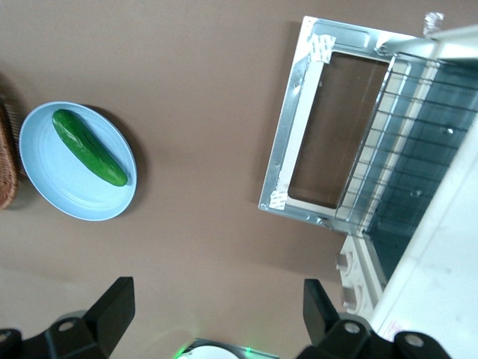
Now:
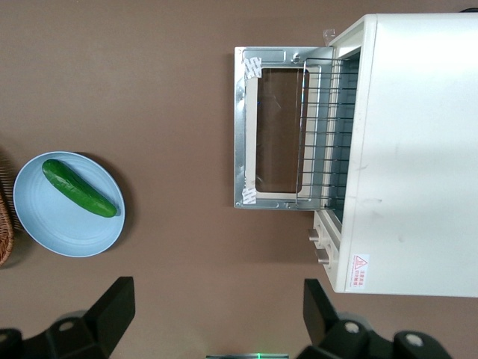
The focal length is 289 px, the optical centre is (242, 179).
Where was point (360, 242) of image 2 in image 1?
[405, 308]
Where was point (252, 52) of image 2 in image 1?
[326, 28]
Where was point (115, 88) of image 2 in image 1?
[146, 39]
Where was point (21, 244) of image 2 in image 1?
[25, 189]
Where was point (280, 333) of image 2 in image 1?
[275, 337]
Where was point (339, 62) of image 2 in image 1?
[437, 64]
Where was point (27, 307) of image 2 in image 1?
[27, 250]
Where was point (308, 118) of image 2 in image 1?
[373, 130]
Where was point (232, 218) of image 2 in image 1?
[252, 216]
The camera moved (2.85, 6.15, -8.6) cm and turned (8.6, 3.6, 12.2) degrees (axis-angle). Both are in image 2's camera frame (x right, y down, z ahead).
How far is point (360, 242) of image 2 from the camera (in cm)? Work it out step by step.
Same point in image 1: (405, 308)
Lens distortion: small
Corrected for the turn = (405, 308) rotated by (-8.6, -3.6, -12.2) degrees = (421, 319)
Disparity in y = 319 - 242 = 77 px
Pixels from centre = 319 - 179 = 140 px
Depth = (focal length * move down - pixels from centre * move ahead) / disparity = (289 * 6.15 - 140 * (-8.6)) / 77 = (1777.35 - (-1204)) / 77 = 2981.35 / 77 = 38.7 cm
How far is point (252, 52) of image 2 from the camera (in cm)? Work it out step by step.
Same point in image 1: (326, 28)
Lens distortion: small
Corrected for the turn = (326, 28) rotated by (-8.6, -3.6, -12.2) degrees = (275, 70)
Disparity in x = 275 - 252 = 23 px
Pixels from centre = 275 - 242 = 33 px
Depth = (focal length * move right - pixels from centre * move ahead) / disparity = (289 * 2.85 - 33 * (-8.6)) / 23 = (823.65 - (-283.8)) / 23 = 1107.45 / 23 = 48.1 cm
